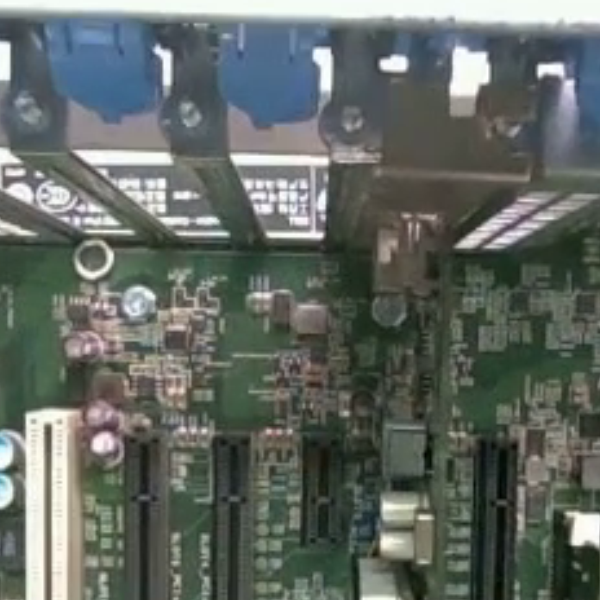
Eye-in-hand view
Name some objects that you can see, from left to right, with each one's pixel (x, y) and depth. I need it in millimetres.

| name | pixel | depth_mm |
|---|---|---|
| blue plastic clip | [109, 68] | 115 |
| blue plastic clip | [270, 73] | 118 |
| black memory slot | [321, 456] | 238 |

